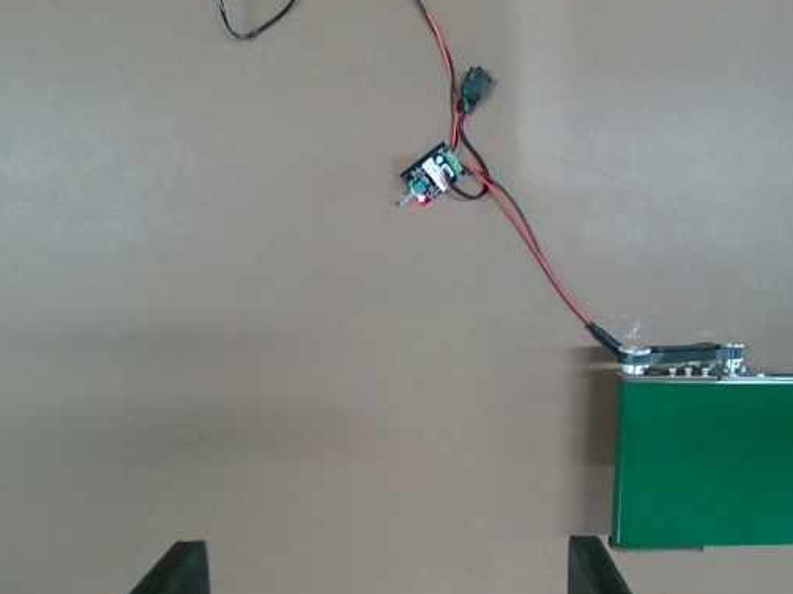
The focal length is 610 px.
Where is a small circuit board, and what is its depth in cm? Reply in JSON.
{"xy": [437, 169], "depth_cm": 54.0}
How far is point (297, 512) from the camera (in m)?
0.59
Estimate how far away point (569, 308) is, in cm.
57.3
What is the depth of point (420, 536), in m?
0.60
